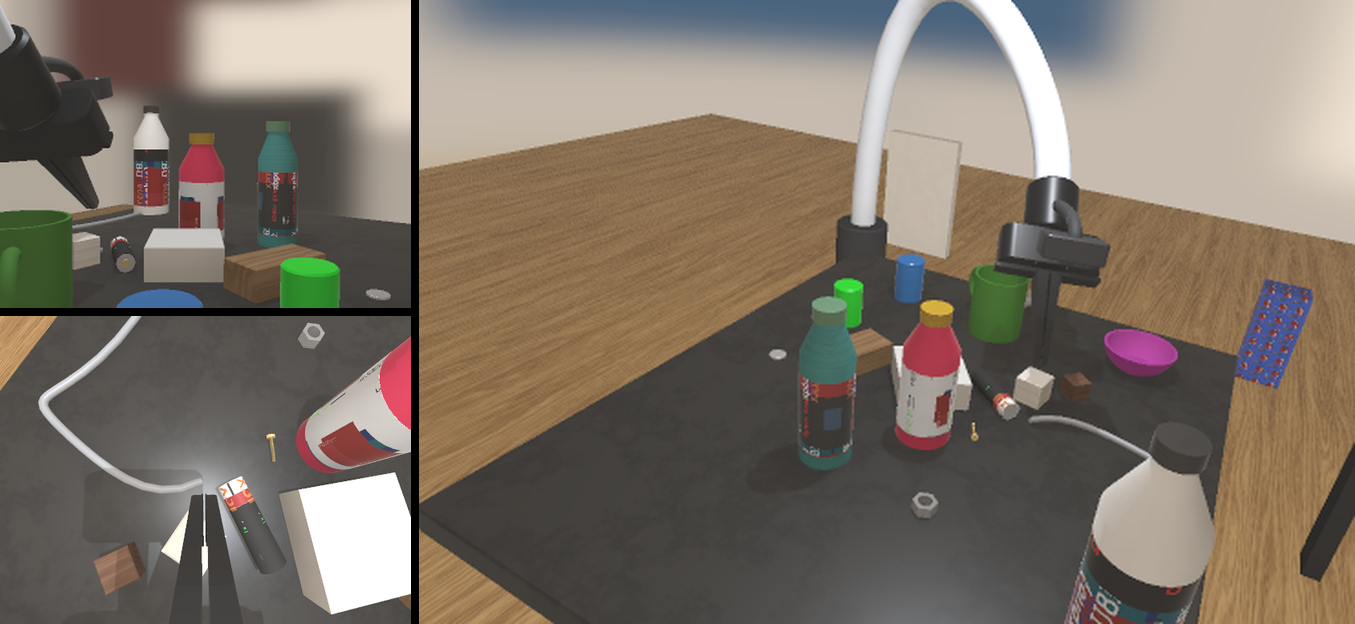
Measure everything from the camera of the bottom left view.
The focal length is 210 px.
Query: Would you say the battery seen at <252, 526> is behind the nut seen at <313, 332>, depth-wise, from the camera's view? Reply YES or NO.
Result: NO
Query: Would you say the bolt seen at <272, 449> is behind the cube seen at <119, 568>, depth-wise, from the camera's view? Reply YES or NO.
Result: YES
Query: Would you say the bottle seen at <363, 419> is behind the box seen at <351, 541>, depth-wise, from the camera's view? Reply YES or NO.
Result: NO
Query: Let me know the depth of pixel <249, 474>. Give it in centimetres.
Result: 18.1 centimetres
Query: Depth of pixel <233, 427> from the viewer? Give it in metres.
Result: 0.188 metres
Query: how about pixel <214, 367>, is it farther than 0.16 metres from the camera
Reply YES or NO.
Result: YES
